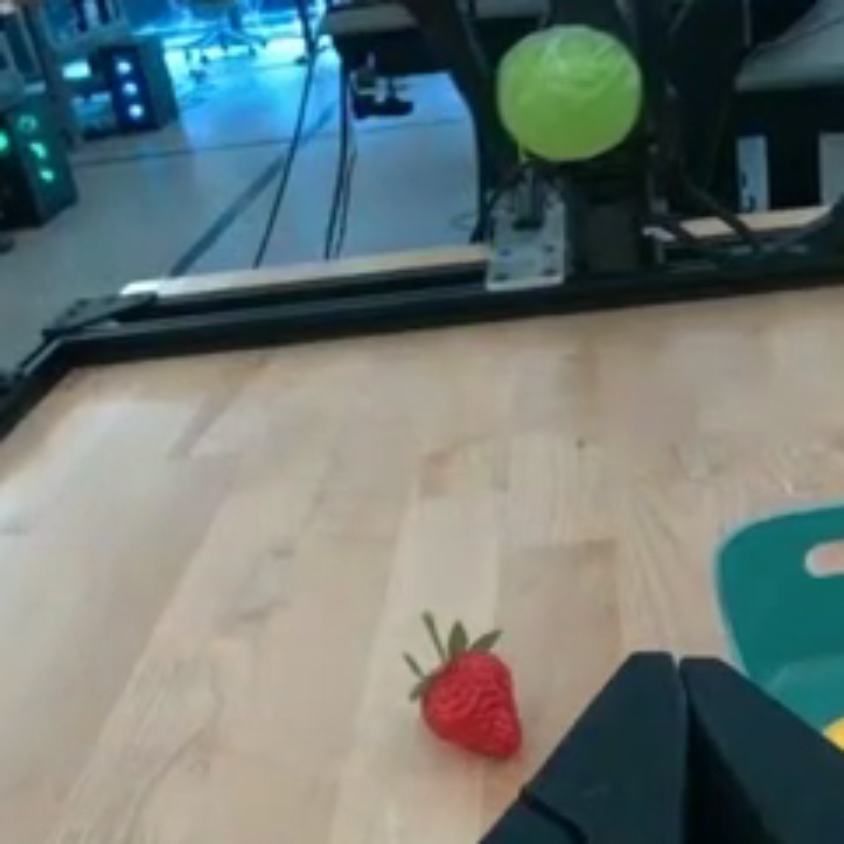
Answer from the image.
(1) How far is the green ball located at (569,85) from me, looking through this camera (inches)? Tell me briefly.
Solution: The camera is separated from the green ball located at (569,85) by 14.2 in.
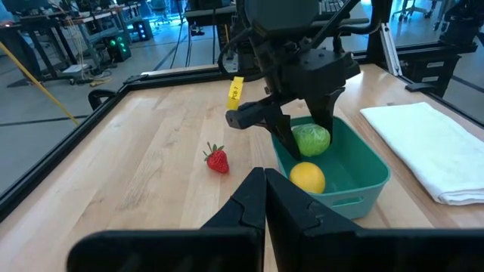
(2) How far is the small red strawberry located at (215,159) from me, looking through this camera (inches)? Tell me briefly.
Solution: The camera is separated from the small red strawberry located at (215,159) by 14.3 in.
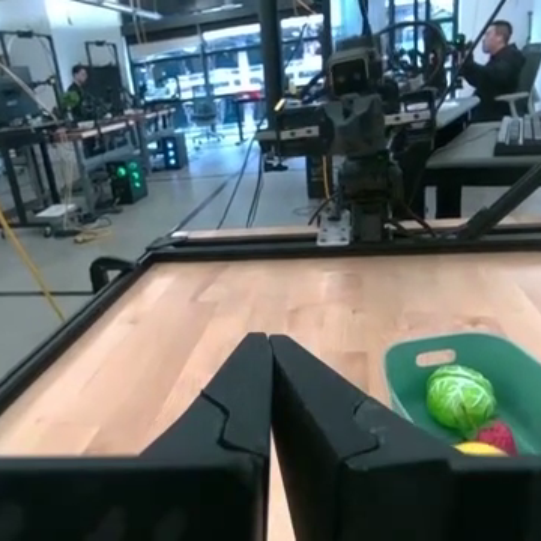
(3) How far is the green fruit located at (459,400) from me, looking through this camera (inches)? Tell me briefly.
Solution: The camera is separated from the green fruit located at (459,400) by 13.8 in.
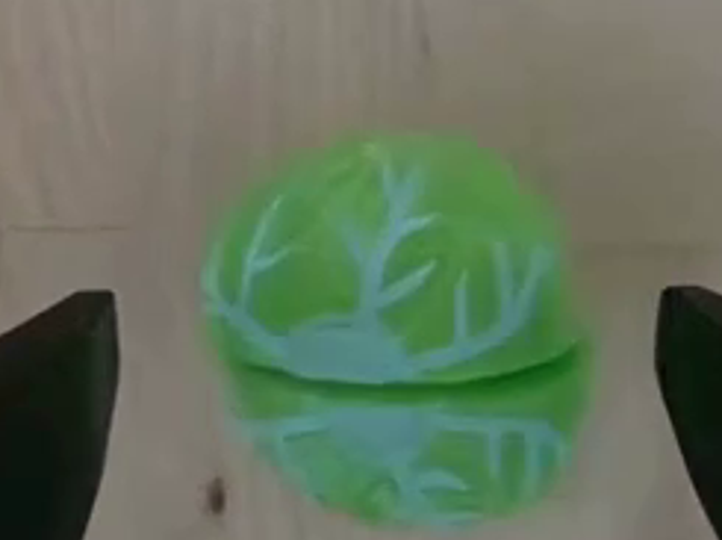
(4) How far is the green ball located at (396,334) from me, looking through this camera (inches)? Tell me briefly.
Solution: The camera is separated from the green ball located at (396,334) by 4.4 in.
